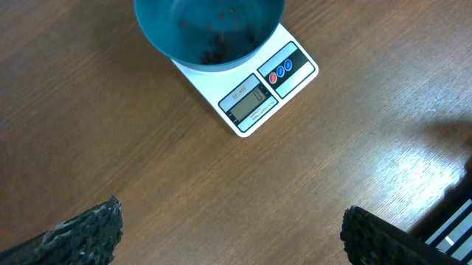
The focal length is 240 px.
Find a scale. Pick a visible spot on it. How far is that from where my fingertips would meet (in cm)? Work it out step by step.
Where the fingertips would meet: pixel (234, 217), depth ≈ 9.5 cm
Scale: pixel (246, 91), depth ≈ 33.5 cm
Ahead = object depth - fingertip depth = 33.5 - 9.5 = 24.0 cm
Right of the fingertips ≈ 1.5 cm
Down from the fingertips ≈ -9.1 cm
Distance = √(ahead² + right² + down²) = √(24.0² + 1.5² + (-9.1)²) = 25.7 cm
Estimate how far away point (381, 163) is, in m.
0.342
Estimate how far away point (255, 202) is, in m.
0.337
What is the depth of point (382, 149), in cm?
34.4
